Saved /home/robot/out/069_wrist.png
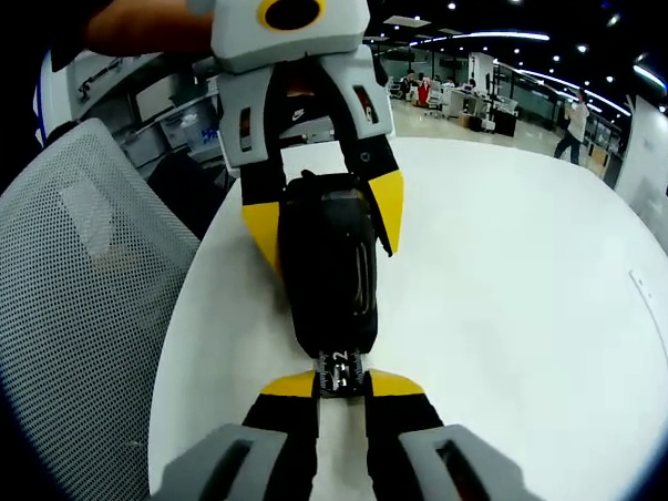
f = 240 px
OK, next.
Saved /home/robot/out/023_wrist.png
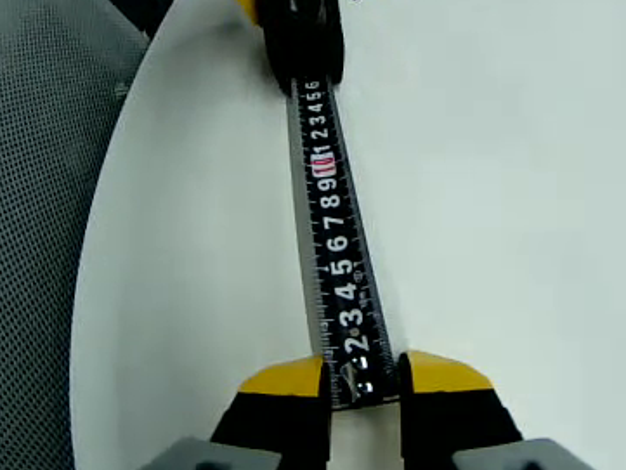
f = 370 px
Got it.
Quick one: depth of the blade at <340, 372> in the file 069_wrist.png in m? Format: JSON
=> {"value_m": 0.109}
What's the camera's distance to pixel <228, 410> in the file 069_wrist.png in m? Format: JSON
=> {"value_m": 0.109}
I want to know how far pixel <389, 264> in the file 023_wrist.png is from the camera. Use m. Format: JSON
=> {"value_m": 0.151}
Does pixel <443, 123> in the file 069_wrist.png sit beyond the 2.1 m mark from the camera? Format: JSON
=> {"value": true}
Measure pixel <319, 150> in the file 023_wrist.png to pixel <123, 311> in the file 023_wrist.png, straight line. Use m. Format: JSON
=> {"value_m": 0.125}
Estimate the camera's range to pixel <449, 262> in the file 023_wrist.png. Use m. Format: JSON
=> {"value_m": 0.146}
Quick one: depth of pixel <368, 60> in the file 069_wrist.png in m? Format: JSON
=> {"value_m": 0.101}
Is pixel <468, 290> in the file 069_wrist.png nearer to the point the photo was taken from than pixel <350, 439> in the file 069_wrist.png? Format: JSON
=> {"value": false}
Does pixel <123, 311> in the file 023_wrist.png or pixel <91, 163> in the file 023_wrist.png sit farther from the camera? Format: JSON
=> {"value": "pixel <91, 163> in the file 023_wrist.png"}
